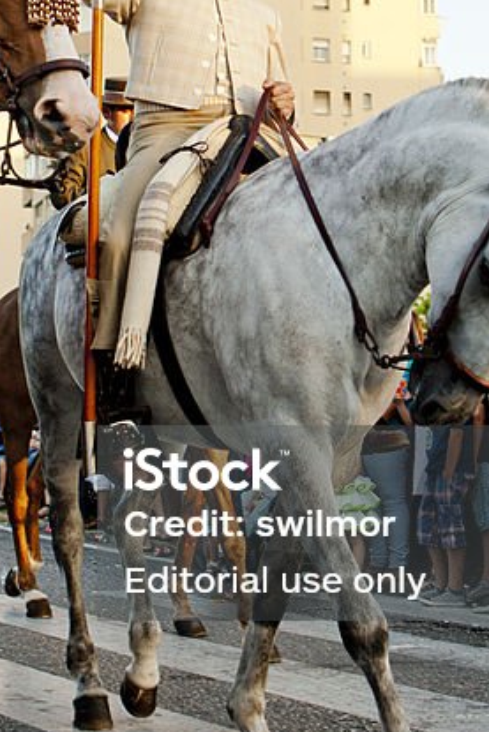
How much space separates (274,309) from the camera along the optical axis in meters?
5.39

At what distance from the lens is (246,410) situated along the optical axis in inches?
217

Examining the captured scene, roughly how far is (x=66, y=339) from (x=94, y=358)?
64 cm

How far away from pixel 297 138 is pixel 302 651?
352 centimetres

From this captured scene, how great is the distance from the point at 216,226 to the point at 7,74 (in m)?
1.34

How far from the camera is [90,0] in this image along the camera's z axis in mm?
6504

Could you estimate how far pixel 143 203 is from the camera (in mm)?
6033

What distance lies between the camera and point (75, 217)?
6.73m

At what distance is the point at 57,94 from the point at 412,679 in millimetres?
4197

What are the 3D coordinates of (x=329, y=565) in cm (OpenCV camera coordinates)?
(27, 62, 498)

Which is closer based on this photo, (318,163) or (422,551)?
(318,163)

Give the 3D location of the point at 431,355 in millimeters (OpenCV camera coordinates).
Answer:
(593, -36, 4965)

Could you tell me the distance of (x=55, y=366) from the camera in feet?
25.2

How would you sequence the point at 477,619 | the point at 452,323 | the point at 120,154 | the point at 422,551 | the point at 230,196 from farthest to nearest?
the point at 422,551
the point at 477,619
the point at 120,154
the point at 230,196
the point at 452,323

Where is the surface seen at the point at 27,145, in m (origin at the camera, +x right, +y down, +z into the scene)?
(-0.69, -0.70, 4.86)

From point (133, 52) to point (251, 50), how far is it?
52 centimetres

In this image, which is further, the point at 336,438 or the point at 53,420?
the point at 53,420

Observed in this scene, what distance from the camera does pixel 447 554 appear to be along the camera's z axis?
481 inches

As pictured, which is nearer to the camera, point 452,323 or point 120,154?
point 452,323

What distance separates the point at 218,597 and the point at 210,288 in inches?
253

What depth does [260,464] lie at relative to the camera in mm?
5458

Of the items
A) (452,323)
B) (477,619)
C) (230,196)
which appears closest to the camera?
(452,323)

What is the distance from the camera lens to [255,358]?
5428 millimetres
